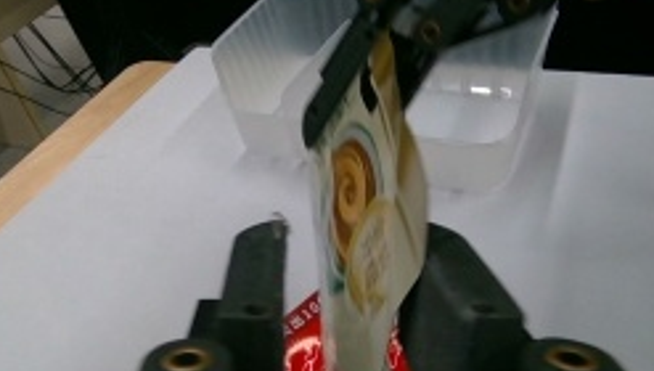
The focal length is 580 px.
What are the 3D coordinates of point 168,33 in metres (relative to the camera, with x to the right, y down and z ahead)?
(-0.436, -0.414, 1.579)

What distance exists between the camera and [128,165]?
49.6 cm

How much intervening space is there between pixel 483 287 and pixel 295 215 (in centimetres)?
33.9

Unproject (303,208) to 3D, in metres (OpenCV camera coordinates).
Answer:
(-0.018, 0.017, 0.424)

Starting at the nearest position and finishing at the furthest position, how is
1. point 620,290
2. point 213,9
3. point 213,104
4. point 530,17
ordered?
point 530,17, point 620,290, point 213,104, point 213,9

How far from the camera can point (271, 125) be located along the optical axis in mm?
448

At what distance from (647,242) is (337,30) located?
304 millimetres

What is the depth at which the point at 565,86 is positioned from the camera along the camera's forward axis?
1.632 ft

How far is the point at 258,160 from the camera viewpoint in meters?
0.477

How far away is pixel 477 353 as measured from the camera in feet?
0.251

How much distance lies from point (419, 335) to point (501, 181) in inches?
13.27

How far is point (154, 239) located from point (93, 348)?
9.7 centimetres

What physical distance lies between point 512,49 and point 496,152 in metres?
0.141

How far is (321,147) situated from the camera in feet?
0.544

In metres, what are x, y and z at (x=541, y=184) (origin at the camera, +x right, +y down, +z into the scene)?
(0.148, 0.000, 0.411)

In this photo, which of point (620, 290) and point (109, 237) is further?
point (109, 237)

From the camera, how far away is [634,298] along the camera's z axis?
1.085ft

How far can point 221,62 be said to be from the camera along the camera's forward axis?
1.458 feet

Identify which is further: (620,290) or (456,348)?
(620,290)

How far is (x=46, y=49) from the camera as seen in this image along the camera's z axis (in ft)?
5.535

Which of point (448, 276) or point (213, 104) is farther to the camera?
point (213, 104)

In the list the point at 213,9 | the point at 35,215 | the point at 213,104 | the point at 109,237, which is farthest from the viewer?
the point at 213,9

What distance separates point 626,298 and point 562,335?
46 millimetres
